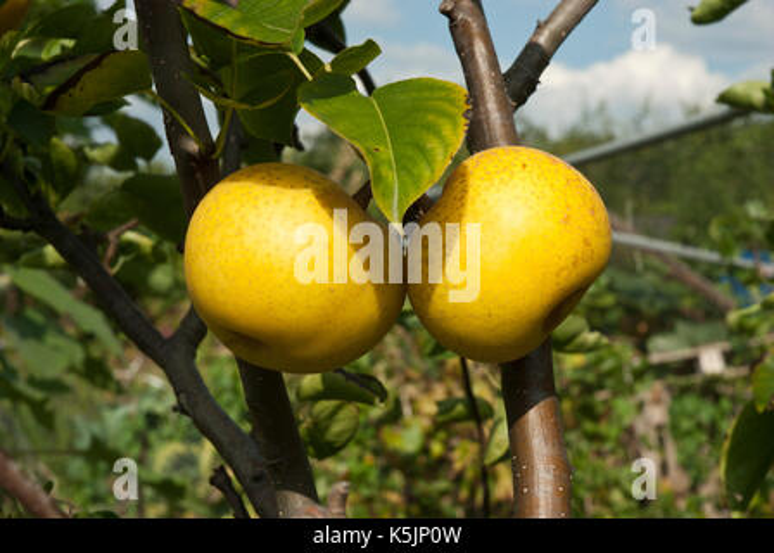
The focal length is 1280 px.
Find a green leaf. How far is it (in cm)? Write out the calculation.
Position in the image: (394, 132)
Endpoints: (304, 83), (450, 161)
Apparent span = sqrt((450 - 304)^2 + (161 - 83)^2) = 166 px
True span: about 5.2 cm
Distance from the camera = focal length * true span / apparent span = 1280 * 5.2 / 166 = 40.1 cm
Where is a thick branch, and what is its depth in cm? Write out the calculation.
Position in the image: (536, 438)
Endpoints: (527, 355), (545, 517)
Apparent span = sqrt((545 - 527)^2 + (517 - 355)^2) = 163 px
True span: about 6.0 cm
Distance from the camera = focal length * true span / apparent span = 1280 * 6.0 / 163 = 47.1 cm
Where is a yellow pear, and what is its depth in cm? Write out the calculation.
Position in the image: (279, 268)
Endpoints: (211, 190), (363, 353)
Apparent span = sqrt((363 - 211)^2 + (353 - 190)^2) = 223 px
True span: about 7.5 cm
Distance from the camera = focal length * true span / apparent span = 1280 * 7.5 / 223 = 43.0 cm
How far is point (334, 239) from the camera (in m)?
0.42
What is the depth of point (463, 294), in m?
0.44
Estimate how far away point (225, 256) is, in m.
0.43
